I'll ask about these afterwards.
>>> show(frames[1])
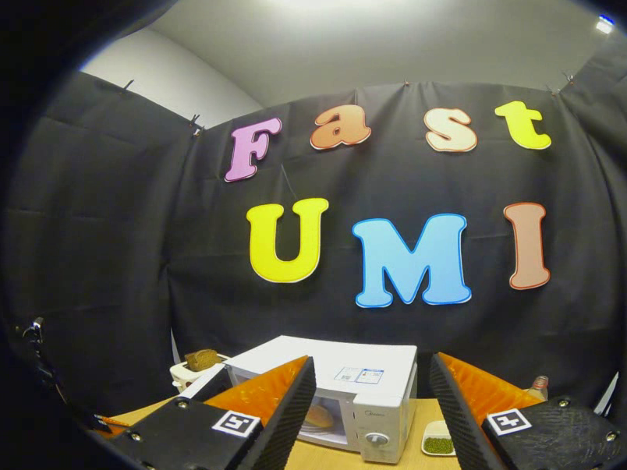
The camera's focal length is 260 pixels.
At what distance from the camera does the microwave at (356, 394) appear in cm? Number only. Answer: 32.7
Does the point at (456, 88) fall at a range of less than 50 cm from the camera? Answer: no
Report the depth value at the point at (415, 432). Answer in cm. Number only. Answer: 37.2
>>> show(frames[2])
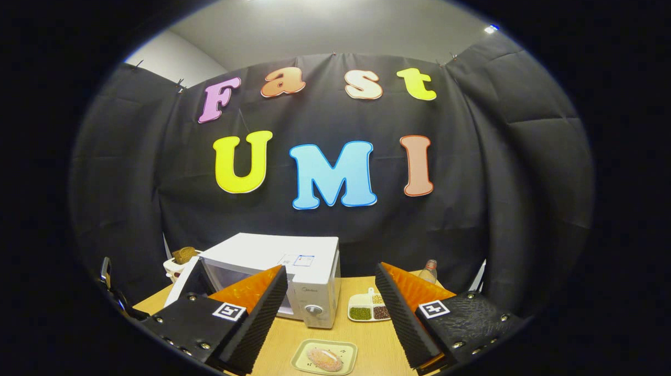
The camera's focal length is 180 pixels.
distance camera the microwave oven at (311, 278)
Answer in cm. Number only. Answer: 32.1
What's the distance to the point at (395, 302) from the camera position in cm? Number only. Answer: 8.4
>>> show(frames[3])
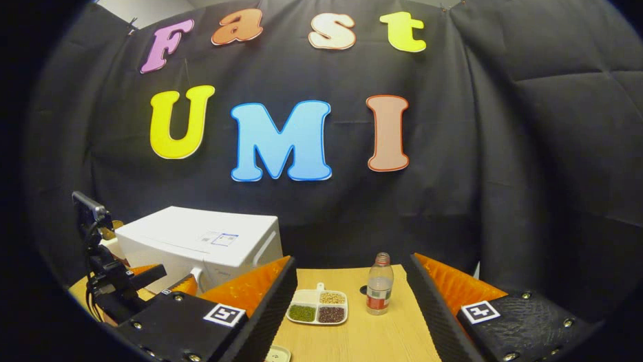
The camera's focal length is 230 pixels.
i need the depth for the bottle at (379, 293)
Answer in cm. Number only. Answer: 44.6
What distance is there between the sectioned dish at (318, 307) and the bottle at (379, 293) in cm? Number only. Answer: 16.7
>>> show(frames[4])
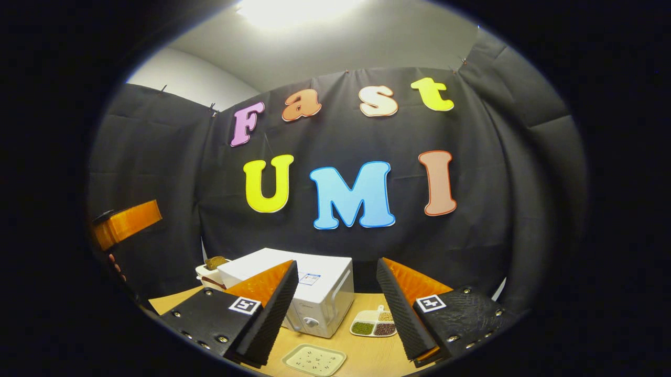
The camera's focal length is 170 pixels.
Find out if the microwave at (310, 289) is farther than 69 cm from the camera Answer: no
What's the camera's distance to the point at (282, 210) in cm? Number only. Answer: 76.8
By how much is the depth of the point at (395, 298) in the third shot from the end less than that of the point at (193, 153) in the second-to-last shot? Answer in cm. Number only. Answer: 63.3
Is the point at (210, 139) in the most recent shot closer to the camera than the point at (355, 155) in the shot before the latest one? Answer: no
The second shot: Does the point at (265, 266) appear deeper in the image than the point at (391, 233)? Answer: no
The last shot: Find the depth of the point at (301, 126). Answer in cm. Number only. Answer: 77.7
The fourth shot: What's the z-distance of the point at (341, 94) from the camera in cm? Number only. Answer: 74.3
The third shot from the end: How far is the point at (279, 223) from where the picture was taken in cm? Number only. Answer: 71.7
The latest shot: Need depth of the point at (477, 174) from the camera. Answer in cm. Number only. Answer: 53.0
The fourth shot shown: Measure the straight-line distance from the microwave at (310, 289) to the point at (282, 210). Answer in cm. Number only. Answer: 50.2
